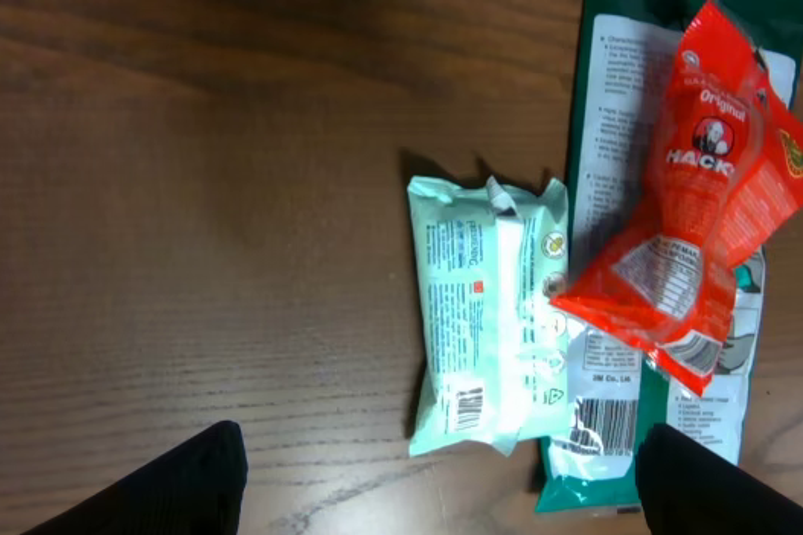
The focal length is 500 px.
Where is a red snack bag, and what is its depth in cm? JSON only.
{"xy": [736, 160], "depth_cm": 21.2}
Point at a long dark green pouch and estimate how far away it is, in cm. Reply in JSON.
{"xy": [625, 398], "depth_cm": 26.4}
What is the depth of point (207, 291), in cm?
21.5
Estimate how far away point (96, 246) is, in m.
0.201
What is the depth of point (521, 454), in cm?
26.9
